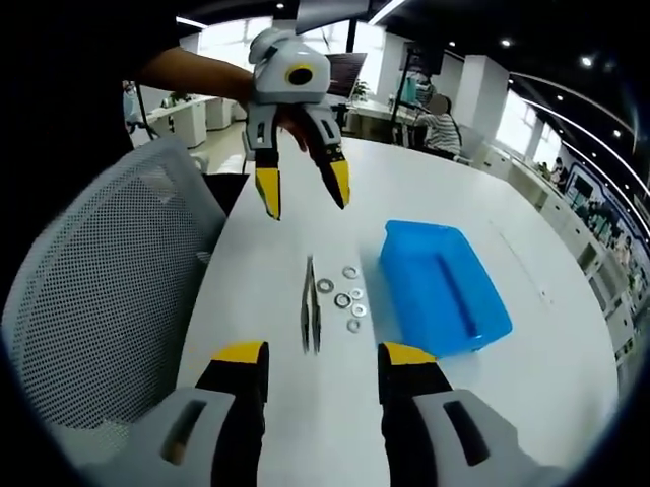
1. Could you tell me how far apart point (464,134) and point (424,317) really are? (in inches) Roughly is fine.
92
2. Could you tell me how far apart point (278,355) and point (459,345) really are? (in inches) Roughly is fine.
6
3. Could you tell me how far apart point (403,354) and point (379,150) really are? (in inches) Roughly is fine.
27
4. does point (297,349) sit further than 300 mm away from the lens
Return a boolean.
false
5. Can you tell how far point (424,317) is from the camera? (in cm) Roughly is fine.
16
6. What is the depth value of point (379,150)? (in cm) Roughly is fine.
65
